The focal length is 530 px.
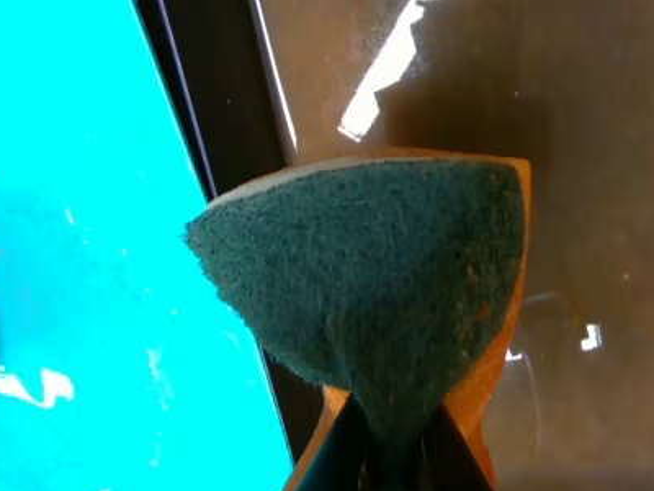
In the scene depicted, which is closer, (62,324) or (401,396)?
(401,396)

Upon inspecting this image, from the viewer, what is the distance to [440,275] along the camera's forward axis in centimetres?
8.1

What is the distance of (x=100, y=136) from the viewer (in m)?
0.193

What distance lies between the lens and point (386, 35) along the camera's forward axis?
0.155 metres

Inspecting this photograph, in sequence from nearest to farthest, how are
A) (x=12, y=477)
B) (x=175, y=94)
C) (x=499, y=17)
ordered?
(x=499, y=17), (x=175, y=94), (x=12, y=477)

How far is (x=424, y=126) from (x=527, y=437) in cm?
12.5

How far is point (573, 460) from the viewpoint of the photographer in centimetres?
19.6

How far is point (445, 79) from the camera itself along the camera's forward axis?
15.6 cm

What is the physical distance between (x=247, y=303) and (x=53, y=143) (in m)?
0.144

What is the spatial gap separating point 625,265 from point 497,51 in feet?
0.264

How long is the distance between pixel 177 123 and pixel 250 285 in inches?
4.18

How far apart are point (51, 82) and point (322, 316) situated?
0.155m

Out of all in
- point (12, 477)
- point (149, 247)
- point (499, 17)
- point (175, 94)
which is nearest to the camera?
point (499, 17)

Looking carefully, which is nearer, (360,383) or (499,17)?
(360,383)

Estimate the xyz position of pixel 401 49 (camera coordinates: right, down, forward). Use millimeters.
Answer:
(23, -59, 156)

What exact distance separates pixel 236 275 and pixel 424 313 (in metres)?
0.032

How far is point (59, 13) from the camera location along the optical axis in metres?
0.179

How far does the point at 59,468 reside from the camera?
0.265 m

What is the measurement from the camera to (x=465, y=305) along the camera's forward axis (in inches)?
3.22

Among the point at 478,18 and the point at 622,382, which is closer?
the point at 478,18

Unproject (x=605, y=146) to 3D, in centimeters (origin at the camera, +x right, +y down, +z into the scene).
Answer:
(8.5, -3.0, 15.1)

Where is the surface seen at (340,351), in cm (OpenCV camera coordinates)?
(0.2, 1.6, 8.3)

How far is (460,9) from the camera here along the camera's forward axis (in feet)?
0.482
